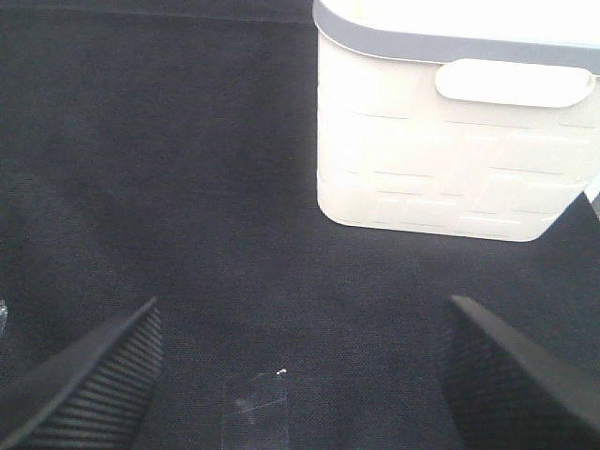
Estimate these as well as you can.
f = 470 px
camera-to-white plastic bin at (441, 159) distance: 0.358 m
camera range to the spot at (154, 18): 0.656 m
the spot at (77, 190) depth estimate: 0.456 m
